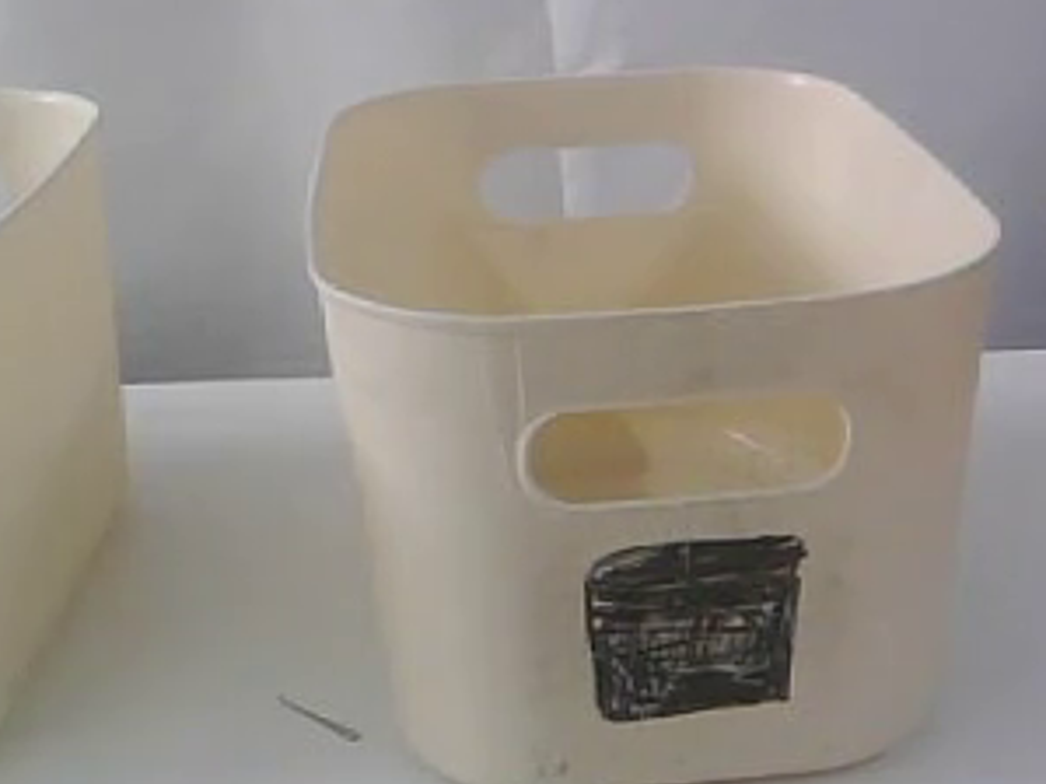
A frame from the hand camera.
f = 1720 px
Set the gripper width for the bin seen at (x=771, y=365): how wide is it? Give it in centimetres.

14.7

